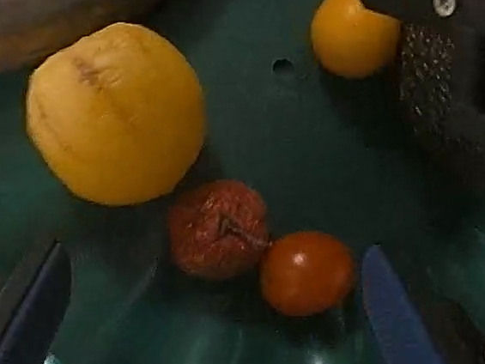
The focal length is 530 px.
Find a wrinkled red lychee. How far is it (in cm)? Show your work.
Position in the image: (218, 228)
Opposite edges: (212, 181), (224, 279)
Size in the image = sqrt((224 - 212)^2 + (279 - 181)^2) = 99 px
Physical size ≈ 2.9 cm
Distance = focal length * physical size / size in the image = 530 * 2.9 / 99 = 15.5 cm
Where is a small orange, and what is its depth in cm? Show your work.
Position in the image: (353, 44)
Opposite edges: (316, 10), (387, 65)
Size in the image = sqrt((387 - 316)^2 + (65 - 10)^2) = 90 px
Physical size ≈ 3.0 cm
Distance = focal length * physical size / size in the image = 530 * 3.0 / 90 = 17.7 cm
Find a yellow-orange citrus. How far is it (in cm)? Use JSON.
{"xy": [115, 125], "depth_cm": 12.8}
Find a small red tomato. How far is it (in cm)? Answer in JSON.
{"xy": [306, 273], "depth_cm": 14.5}
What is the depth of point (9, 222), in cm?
14.8
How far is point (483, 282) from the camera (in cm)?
16.2
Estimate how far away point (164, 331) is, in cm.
15.0
